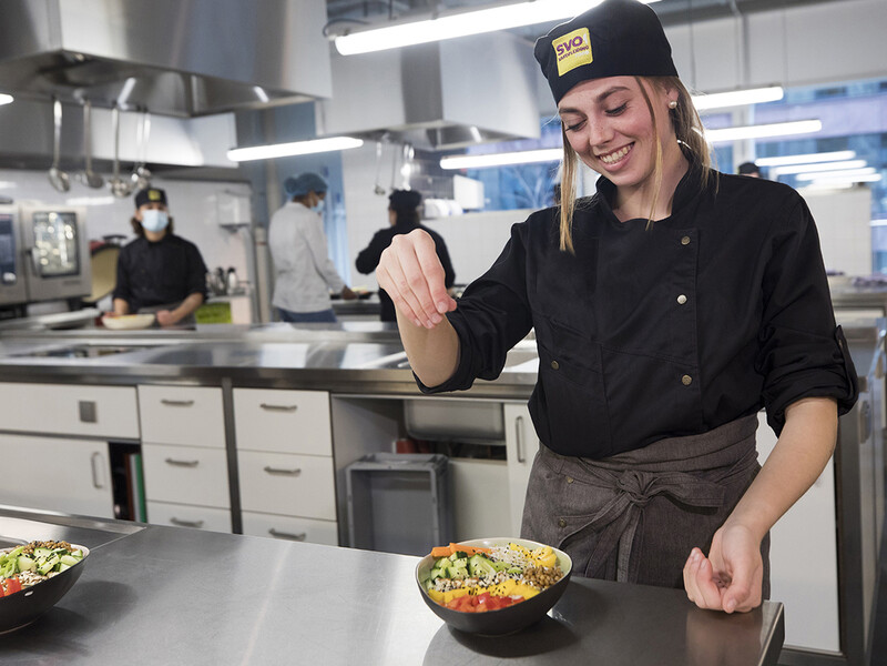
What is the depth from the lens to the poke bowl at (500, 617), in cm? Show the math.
Edge pixels: (415, 576), (571, 576)
Actual span parallel to the image plane ≈ 18.5 cm
Apparent span = 571 - 415 = 156 px
Focal length ≈ 850 px
Depth = focal length * actual span / apparent span = 850 * 18.5 / 156 = 100.8 cm
